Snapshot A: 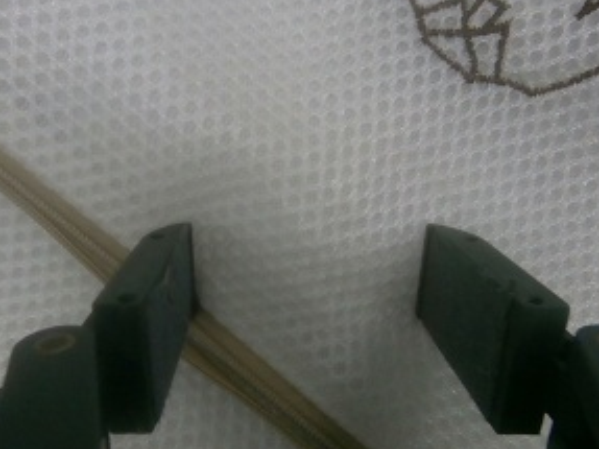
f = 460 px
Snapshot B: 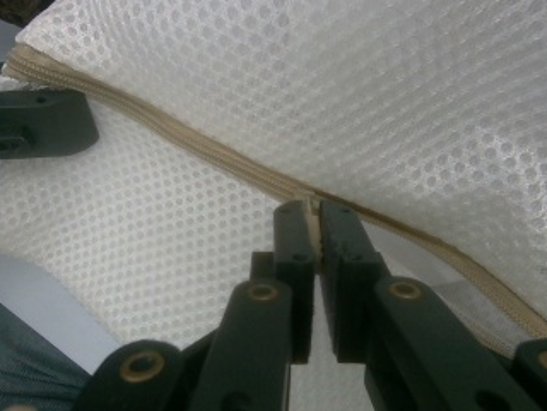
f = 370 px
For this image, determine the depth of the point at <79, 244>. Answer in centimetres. about 13.9 cm
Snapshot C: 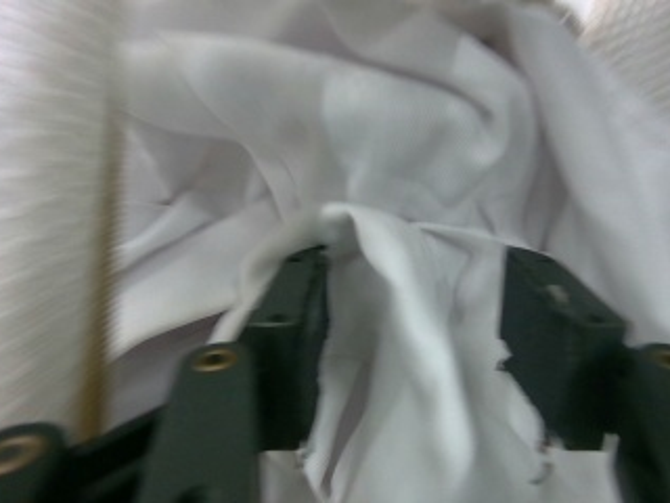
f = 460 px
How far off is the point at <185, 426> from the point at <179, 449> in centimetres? about 0.4 cm
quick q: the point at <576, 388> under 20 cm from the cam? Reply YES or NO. YES
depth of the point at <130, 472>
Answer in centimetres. about 6.4 cm
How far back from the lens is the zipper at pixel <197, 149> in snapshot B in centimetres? about 12.7 cm
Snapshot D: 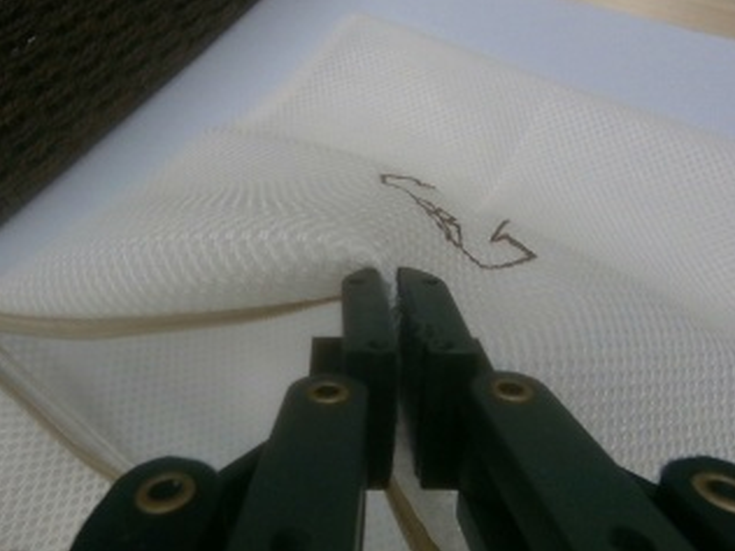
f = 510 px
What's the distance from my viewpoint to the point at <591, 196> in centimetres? about 26.1 cm
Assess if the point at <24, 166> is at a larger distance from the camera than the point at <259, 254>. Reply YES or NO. YES
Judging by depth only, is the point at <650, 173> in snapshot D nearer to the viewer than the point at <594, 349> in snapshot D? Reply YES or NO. NO
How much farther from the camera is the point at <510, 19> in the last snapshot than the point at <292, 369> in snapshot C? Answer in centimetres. 26.0 cm
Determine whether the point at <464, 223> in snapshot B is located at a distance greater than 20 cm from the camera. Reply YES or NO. NO
